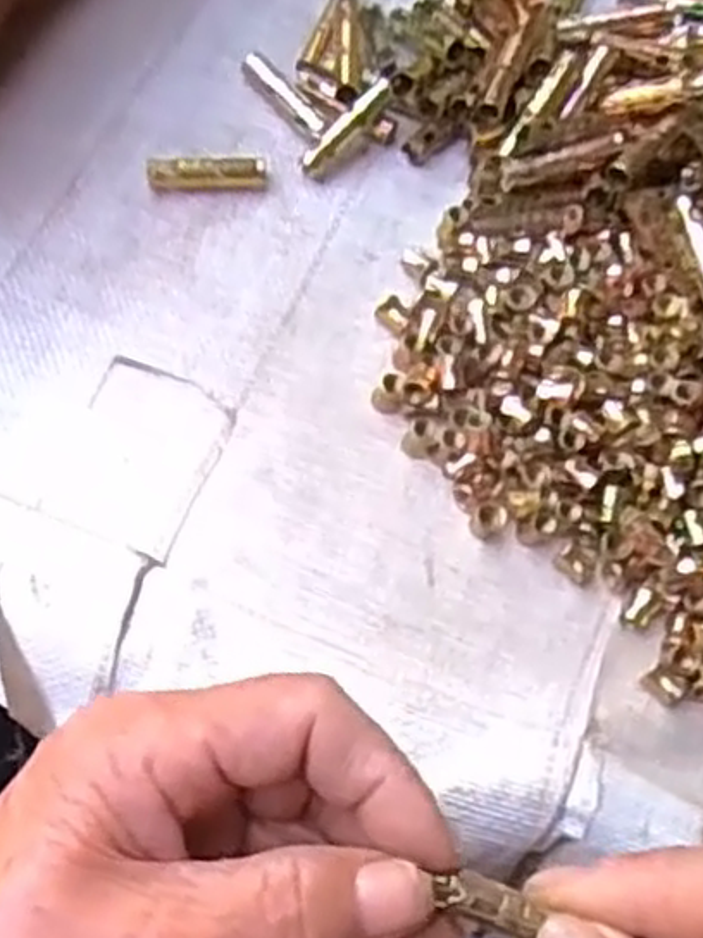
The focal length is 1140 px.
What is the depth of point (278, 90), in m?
0.396
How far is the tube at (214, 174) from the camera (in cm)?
38.5
